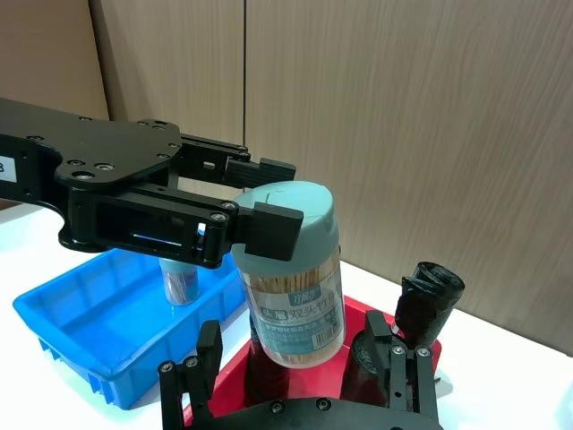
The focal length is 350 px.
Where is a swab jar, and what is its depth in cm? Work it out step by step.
Position in the image: (295, 287)
Opposite edges: (244, 279), (340, 271)
Size in the image = sqrt((340 - 244)^2 + (279 - 271)^2) = 96 px
Real size ≈ 4.4 cm
Distance from the camera = focal length * real size / size in the image = 350 * 4.4 / 96 = 16.0 cm
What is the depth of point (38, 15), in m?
0.657
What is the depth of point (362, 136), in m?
0.521
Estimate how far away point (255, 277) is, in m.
0.148
